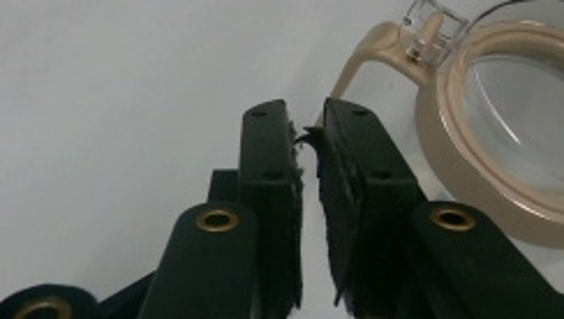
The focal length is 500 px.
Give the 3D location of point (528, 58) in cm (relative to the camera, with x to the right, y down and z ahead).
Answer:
(8.6, -3.5, 17.7)

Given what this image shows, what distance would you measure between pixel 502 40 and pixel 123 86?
17.5 centimetres

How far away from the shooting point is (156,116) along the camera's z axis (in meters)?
0.246

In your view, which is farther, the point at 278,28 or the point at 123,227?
the point at 278,28

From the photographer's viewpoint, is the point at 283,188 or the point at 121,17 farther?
the point at 121,17

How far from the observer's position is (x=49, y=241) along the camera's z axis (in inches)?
8.18

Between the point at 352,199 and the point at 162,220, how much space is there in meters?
0.149

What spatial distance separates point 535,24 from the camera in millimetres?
176

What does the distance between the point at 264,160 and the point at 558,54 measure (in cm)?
13.6

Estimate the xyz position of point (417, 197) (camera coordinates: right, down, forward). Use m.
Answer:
(0.022, 0.006, 0.084)

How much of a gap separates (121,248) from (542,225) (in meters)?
0.158

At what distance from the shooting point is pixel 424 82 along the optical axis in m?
0.166

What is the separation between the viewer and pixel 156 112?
0.812 feet

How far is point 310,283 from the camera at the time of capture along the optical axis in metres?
0.218

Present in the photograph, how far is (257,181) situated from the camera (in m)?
0.086

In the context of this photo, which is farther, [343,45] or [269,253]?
[343,45]

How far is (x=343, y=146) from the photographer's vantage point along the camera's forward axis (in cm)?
9.8

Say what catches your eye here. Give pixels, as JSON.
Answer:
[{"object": "jar", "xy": [562, 116]}]
